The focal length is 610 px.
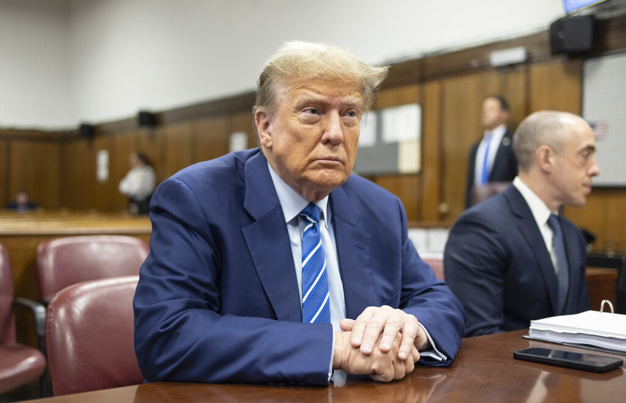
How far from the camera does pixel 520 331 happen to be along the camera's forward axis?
5.12 ft

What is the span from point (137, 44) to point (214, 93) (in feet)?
9.70

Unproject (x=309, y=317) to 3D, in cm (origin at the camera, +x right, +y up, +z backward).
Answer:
(-1, -27, -142)

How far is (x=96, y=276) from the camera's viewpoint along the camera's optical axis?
3.03 meters

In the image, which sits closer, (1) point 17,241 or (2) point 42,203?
(1) point 17,241

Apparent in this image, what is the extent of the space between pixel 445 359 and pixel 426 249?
155 inches

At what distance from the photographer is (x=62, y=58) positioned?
14.9 metres

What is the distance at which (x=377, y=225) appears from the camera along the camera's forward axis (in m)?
1.68

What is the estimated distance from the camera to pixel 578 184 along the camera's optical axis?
2492mm

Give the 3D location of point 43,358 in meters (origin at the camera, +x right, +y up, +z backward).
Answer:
(-1.17, -0.68, -2.64)

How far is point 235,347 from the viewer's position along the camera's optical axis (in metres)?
1.17

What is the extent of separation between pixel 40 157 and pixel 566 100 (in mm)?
12877

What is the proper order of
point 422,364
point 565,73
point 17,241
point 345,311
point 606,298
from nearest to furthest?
point 422,364 → point 345,311 → point 606,298 → point 17,241 → point 565,73

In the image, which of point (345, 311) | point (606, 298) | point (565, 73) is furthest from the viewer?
point (565, 73)

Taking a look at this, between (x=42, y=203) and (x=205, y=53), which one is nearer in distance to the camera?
(x=205, y=53)

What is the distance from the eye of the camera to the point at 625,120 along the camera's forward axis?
5.28 meters

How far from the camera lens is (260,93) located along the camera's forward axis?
1556 millimetres

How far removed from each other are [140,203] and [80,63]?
17.3ft

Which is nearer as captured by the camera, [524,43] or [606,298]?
[606,298]

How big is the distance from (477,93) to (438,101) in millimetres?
540

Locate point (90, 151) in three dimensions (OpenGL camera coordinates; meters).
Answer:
(-5.25, 1.19, -14.31)

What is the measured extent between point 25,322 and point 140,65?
31.3 ft

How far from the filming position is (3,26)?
555 inches
